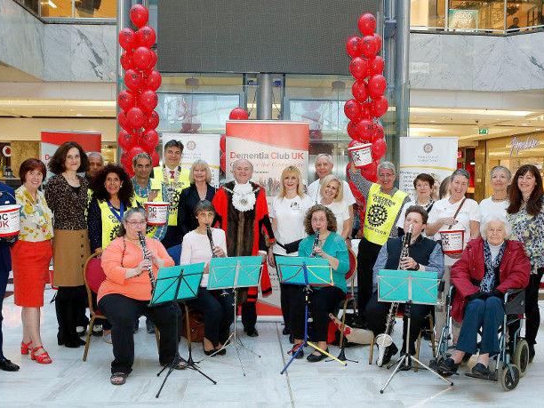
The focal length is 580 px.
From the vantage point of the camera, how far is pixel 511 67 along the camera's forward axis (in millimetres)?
13017

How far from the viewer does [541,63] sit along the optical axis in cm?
1269

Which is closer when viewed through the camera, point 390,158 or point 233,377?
point 233,377

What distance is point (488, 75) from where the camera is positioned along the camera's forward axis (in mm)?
13119

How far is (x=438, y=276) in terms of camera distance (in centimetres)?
436

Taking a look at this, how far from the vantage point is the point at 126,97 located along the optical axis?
7.12 metres

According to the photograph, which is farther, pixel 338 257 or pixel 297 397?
pixel 338 257

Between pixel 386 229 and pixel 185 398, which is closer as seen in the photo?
pixel 185 398

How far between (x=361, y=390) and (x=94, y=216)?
252cm

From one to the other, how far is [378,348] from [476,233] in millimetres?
1263

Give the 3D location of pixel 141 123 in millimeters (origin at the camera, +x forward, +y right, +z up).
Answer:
(7023, -1566, 974)

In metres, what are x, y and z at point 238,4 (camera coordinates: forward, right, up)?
(7.94, -0.45, 2.72)

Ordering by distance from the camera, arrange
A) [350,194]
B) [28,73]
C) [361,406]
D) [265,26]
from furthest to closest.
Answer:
[28,73]
[265,26]
[350,194]
[361,406]

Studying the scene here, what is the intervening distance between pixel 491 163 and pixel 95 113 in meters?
14.2

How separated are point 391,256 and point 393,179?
916 millimetres

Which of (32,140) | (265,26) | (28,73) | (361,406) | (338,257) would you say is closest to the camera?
(361,406)

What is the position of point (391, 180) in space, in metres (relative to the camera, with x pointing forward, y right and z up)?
(5.14, 1.07, 0.21)

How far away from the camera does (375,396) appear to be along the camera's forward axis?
12.5ft

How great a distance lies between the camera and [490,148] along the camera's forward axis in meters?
21.5

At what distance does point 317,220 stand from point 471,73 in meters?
9.94

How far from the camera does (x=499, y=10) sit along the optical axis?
13297mm

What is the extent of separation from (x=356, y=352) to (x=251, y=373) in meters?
1.02

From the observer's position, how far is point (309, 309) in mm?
4711
